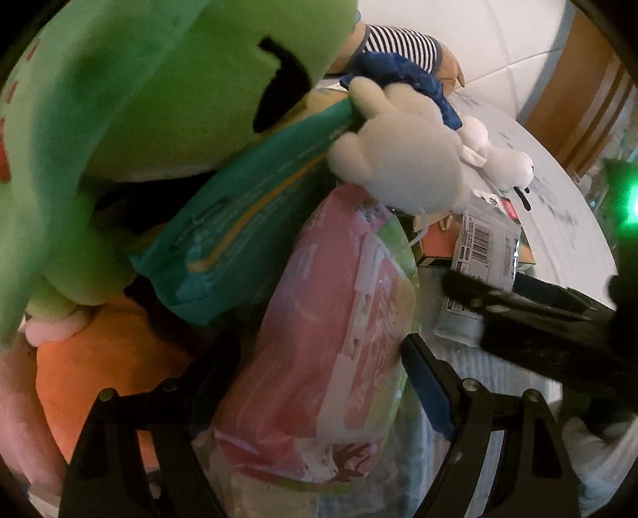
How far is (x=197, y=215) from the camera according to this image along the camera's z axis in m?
0.065

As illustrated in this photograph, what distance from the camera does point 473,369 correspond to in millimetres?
147

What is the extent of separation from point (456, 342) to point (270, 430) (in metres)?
0.151

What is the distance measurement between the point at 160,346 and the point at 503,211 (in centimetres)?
31.0

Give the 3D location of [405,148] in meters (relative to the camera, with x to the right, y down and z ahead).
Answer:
(0.031, -0.044, 0.077)

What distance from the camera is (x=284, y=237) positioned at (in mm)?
97

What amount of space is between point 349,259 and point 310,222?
0.79 inches

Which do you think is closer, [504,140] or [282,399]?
[282,399]

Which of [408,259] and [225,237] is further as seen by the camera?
[408,259]

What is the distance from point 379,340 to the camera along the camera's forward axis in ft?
0.320

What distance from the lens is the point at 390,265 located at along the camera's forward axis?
0.111 m

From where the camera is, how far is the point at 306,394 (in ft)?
0.233

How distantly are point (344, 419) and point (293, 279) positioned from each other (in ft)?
0.182

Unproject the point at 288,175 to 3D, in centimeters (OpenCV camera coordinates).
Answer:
(-1.1, -3.3, 8.2)

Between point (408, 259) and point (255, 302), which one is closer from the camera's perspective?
point (255, 302)

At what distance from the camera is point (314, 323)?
3.05 inches

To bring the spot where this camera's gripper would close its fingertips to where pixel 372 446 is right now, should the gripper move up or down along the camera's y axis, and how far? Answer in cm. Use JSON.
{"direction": "down", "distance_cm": 5.1}

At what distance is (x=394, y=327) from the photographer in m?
0.108

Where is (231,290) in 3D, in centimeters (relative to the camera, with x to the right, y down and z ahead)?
(-3.4, 0.8, 9.0)

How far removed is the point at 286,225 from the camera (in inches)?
3.73

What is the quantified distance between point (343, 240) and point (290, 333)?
40mm

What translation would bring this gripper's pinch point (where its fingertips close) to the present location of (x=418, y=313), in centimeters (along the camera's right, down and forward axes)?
(7.1, -0.3, 3.3)

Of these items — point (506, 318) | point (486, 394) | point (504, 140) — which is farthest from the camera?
point (504, 140)

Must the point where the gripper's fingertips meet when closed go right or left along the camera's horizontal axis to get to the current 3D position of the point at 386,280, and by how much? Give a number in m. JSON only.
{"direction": "right", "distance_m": 0.030}

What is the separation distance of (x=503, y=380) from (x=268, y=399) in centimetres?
19.0

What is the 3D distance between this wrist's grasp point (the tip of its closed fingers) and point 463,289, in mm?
92

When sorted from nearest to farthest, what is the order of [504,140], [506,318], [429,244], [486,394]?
[486,394] → [506,318] → [429,244] → [504,140]
